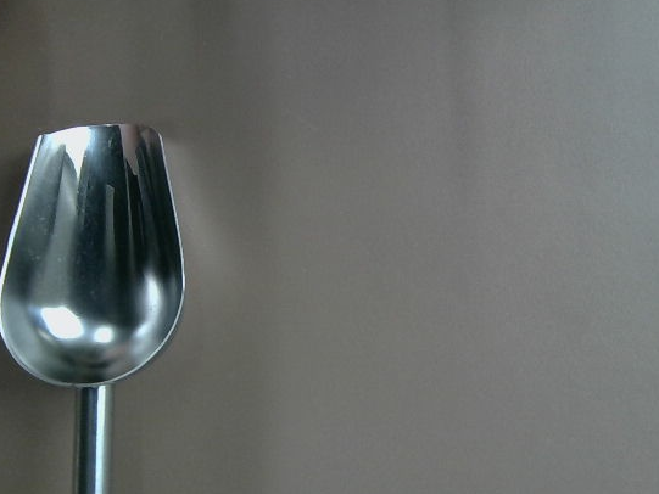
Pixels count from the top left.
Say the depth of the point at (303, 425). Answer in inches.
About 12.8 in from the camera.
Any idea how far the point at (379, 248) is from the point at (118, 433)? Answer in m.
roughly 0.185 m
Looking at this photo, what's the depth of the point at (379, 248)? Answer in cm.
That's 32.5 cm.
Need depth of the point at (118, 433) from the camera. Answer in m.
I'd estimate 0.329 m.
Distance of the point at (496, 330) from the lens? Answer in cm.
32.2 cm from the camera.
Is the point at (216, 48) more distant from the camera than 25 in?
no
